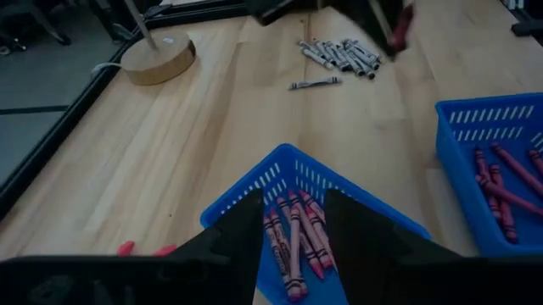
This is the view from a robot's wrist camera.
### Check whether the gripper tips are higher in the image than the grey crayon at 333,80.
no

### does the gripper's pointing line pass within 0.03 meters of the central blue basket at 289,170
no

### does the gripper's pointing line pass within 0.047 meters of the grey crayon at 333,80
no

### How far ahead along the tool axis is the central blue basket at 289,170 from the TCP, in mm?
approx. 170 millimeters

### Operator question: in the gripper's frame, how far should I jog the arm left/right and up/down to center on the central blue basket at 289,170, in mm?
right 7 millimeters and down 59 millimeters

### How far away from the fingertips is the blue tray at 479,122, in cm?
approx. 27.2 centimeters

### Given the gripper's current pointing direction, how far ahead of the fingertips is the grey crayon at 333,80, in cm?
approx. 33.4 centimeters

